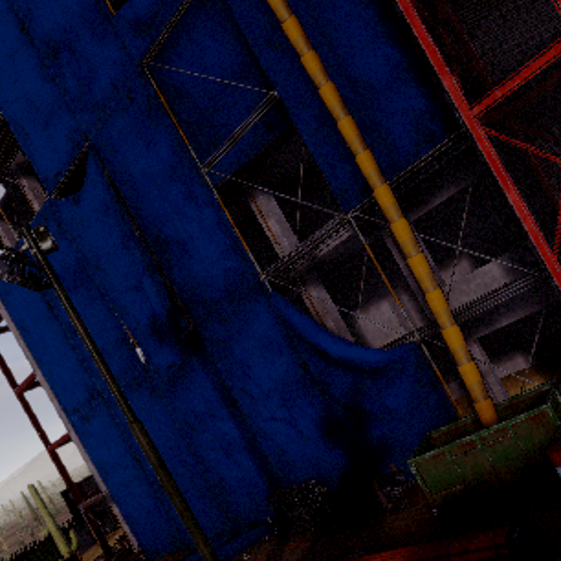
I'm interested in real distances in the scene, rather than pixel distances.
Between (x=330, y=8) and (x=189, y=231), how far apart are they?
860 cm

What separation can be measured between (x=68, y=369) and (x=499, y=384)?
20.1 meters

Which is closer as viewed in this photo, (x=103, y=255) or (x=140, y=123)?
(x=140, y=123)

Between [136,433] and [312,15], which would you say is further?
[312,15]

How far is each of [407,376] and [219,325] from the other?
24.7ft

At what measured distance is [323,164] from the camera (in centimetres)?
1683

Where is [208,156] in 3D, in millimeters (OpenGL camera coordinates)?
(-2281, 3913, -19973)

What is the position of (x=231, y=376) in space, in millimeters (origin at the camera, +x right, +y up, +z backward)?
(-1713, -3611, -21350)

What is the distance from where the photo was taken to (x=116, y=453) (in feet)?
91.0

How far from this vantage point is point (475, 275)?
16.7 m

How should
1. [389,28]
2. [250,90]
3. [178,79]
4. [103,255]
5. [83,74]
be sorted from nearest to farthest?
[389,28] → [250,90] → [178,79] → [83,74] → [103,255]

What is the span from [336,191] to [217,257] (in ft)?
17.8

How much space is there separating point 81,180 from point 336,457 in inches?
618

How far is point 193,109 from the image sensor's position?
20.0 metres

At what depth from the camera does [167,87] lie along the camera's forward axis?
67.0 ft

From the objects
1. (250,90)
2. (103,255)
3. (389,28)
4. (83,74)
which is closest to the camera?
(389,28)

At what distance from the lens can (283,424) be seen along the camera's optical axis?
66.6ft

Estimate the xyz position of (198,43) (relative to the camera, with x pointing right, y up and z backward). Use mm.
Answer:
(-2411, 7156, -19184)

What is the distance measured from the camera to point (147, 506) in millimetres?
27276

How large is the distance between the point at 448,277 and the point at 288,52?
32.1 ft

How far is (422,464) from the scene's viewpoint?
1346 cm

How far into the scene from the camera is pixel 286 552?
17.6 metres

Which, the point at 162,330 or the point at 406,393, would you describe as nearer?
the point at 406,393
